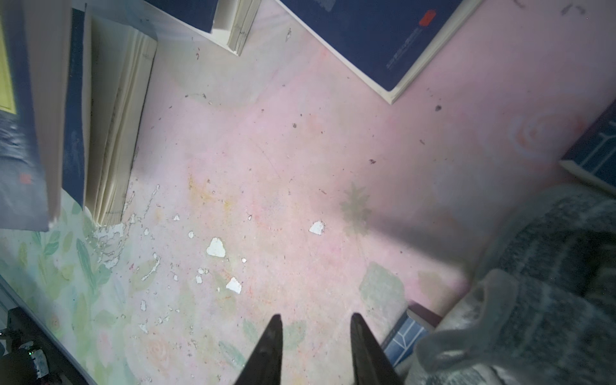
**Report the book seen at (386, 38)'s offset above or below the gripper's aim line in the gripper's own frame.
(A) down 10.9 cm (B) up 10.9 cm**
B

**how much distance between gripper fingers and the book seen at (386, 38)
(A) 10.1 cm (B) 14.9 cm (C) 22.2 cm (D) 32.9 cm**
B

